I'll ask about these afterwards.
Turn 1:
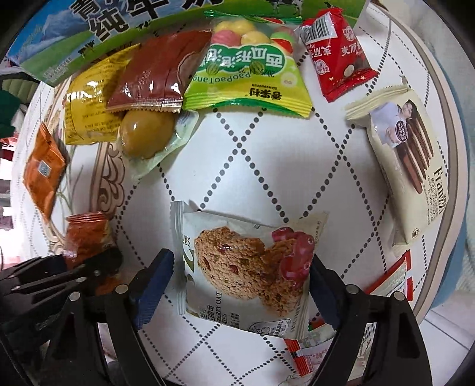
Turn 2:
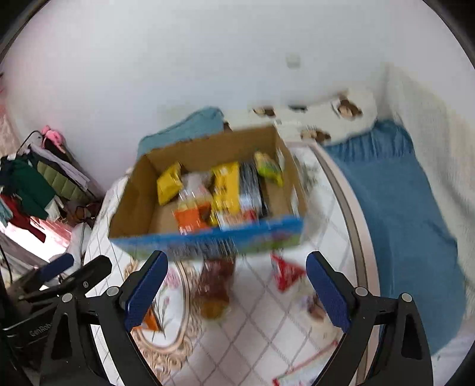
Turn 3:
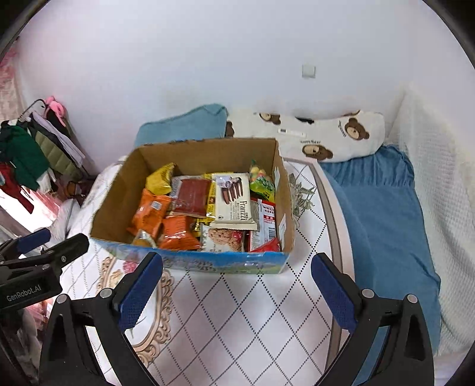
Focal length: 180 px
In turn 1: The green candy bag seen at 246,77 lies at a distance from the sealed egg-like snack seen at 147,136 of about 0.071 m.
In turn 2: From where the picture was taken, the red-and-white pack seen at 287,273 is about 0.295 m away.
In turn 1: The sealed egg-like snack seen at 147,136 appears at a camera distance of 0.096 m.
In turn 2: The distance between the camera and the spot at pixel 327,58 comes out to 0.748 m.
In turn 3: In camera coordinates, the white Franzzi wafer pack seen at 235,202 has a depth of 0.325 m.
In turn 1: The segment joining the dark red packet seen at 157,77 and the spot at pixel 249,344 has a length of 0.197 m.
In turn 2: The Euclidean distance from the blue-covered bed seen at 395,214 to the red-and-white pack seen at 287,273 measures 0.655 m.
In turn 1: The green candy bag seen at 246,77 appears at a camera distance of 0.095 m.
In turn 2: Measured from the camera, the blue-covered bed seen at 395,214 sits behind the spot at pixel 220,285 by 0.268 m.
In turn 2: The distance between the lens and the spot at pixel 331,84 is 0.888 m.
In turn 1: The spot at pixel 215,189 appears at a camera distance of 0.104 m.
